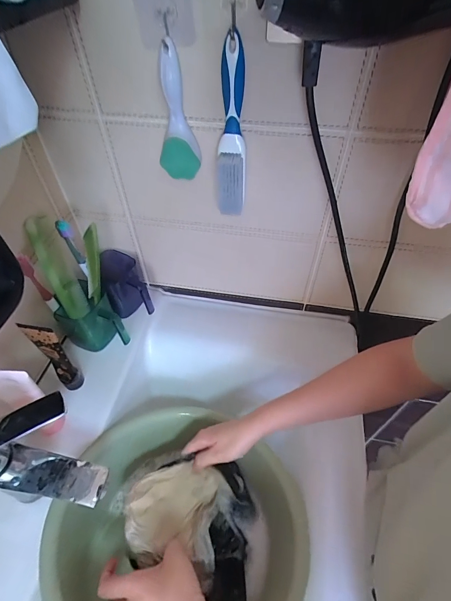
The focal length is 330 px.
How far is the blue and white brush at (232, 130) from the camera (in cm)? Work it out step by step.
Opposite edges: (230, 29), (229, 214)
Actual size across the line of sight: about 21.1 cm
Size in pixels = sqrt((230 - 229)^2 + (214 - 29)^2) = 185 px
Depth = focal length * actual size / size in pixels = 330 * 21.1 / 185 = 37.6 cm
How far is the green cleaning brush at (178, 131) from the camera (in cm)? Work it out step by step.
Opposite edges: (169, 36), (171, 177)
Actual size across the line of sight: about 16.1 cm
Size in pixels = sqrt((171 - 169)^2 + (177 - 36)^2) = 141 px
Depth = focal length * actual size / size in pixels = 330 * 16.1 / 141 = 37.7 cm
